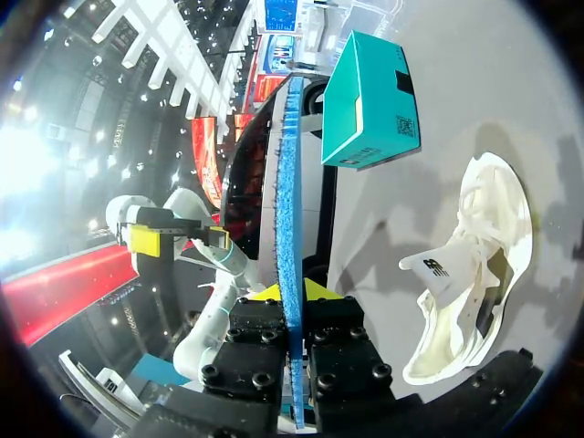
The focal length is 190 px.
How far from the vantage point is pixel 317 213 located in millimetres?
2643

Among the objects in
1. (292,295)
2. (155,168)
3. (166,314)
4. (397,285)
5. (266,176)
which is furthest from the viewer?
(166,314)

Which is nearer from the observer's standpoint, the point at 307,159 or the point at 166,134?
the point at 307,159

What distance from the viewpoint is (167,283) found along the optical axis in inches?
202.40

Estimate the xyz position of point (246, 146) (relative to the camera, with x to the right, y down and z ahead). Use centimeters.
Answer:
(-67.6, -86.9, 249.2)

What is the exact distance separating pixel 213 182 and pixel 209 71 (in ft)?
13.650

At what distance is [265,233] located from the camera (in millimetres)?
2550

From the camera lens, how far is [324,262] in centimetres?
266.6

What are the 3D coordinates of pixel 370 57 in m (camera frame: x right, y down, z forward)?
(0.163, -0.332, 0.302)

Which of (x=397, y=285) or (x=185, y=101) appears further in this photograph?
(x=185, y=101)

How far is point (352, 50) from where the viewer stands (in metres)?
0.375

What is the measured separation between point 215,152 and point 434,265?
5.983 m

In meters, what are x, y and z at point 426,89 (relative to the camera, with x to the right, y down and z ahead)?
(0.267, -0.246, 0.272)

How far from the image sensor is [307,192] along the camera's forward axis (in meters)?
2.612

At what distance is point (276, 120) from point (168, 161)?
4.354 metres

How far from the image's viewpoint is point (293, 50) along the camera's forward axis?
16.680 ft

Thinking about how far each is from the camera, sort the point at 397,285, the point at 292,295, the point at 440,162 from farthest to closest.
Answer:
the point at 397,285, the point at 440,162, the point at 292,295

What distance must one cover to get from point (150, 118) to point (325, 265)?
5782mm

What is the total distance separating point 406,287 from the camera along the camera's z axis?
1.126 feet

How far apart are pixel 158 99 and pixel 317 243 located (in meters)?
5.859

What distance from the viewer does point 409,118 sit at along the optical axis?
31.6cm

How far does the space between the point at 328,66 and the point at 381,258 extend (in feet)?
16.058
